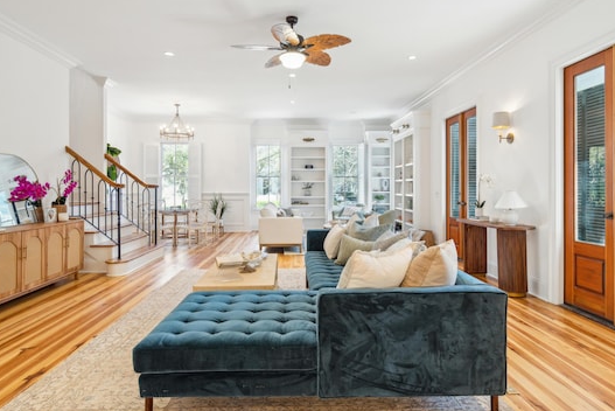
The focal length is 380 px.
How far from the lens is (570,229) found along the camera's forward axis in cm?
377

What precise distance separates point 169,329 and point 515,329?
2.76 m

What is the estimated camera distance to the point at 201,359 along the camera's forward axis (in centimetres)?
188

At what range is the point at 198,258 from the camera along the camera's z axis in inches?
255

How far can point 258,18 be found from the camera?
3.88 metres

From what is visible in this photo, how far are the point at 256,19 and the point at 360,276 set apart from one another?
3.08 meters

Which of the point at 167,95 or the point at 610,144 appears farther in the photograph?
the point at 167,95

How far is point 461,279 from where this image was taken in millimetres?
2343

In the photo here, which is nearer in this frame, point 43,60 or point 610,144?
point 610,144

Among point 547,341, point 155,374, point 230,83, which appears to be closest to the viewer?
point 155,374

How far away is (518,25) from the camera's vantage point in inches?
159

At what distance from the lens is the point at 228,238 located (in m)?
8.88

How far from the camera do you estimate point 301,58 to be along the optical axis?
12.6 feet

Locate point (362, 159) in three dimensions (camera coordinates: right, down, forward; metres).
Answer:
(1.48, -1.26, 10.24)

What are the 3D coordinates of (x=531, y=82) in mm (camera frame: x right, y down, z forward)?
(2505, -1381, 4180)

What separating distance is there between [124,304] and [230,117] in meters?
6.36

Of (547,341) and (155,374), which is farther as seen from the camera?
(547,341)

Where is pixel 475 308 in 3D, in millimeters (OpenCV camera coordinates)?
(850, 519, 1946)

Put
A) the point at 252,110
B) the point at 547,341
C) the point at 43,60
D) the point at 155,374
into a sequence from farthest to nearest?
the point at 252,110
the point at 43,60
the point at 547,341
the point at 155,374

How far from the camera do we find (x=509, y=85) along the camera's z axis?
4582 mm

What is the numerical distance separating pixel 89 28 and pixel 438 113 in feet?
17.8

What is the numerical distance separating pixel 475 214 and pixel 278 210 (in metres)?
3.60

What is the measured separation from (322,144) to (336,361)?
8413 millimetres
